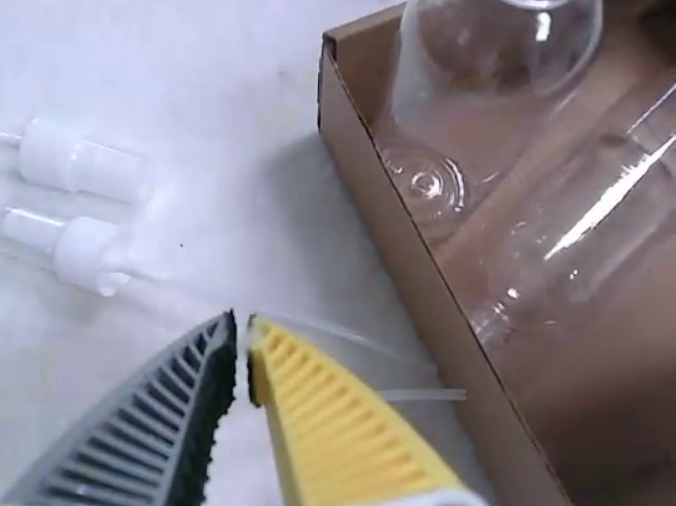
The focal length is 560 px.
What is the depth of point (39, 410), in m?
0.213
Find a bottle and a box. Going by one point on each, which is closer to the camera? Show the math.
Bottle: pixel (571, 237), depth ≈ 22.0 cm
Box: pixel (614, 456), depth ≈ 19.4 cm
Depths: 19.4 < 22.0
Closer: box
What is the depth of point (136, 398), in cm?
10.6
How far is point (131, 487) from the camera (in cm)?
8.6
